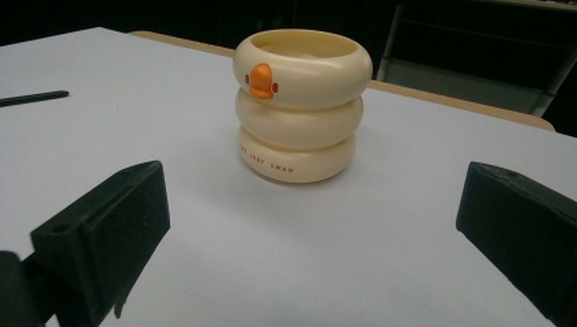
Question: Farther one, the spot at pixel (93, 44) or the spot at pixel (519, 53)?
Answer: the spot at pixel (519, 53)

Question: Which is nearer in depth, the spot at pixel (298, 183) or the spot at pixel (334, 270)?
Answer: the spot at pixel (334, 270)

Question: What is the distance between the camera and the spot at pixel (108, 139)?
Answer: roughly 0.277 m

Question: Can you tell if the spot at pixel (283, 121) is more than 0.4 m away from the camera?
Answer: no

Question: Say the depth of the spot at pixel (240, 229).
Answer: roughly 0.199 m

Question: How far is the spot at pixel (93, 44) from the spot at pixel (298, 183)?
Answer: roughly 0.483 m

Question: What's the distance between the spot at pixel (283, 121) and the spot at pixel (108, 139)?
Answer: roughly 0.183 m

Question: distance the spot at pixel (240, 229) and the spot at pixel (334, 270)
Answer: roughly 0.066 m

